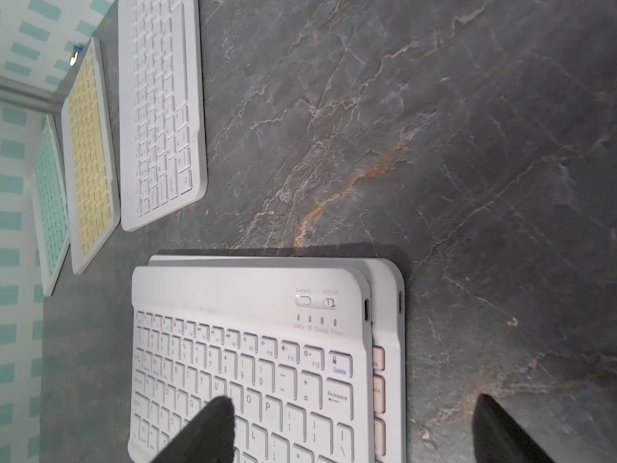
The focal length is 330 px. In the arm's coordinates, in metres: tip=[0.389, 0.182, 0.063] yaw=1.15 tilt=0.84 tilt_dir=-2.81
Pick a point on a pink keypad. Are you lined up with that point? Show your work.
Pink keypad: at (391, 383)
Spot straight below the gripper: (431, 378)
Error right in the image ≈ -0.017 m
Error up in the image ≈ -0.004 m
Image right, in the arm's axes = (cos(yaw), sin(yaw)) = (cos(1.15), sin(1.15)) = (0.408, 0.913)
Image up, in the arm's axes = (-sin(yaw), cos(yaw)) = (-0.913, 0.408)
Move = error right × image right + error up × image up = -0.017 × (0.408, 0.913) + (-0.004) × (-0.913, 0.408) = (-0.003, -0.017) m
Goal = tip + move = (0.389, 0.182) + (-0.003, -0.017) = (0.386, 0.165) m
Distance to move = √((-0.003)² + (-0.017)²) = 0.017 m
Lined up (within 0.02 m)? 0.017 < 0.02, so yes
